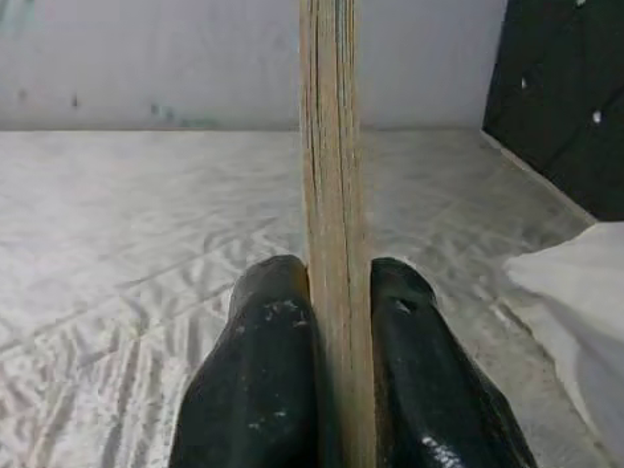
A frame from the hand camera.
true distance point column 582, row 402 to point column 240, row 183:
0.679 m
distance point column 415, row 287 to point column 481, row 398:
0.023 m
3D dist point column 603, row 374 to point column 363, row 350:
0.532 m
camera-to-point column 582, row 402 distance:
0.549 m
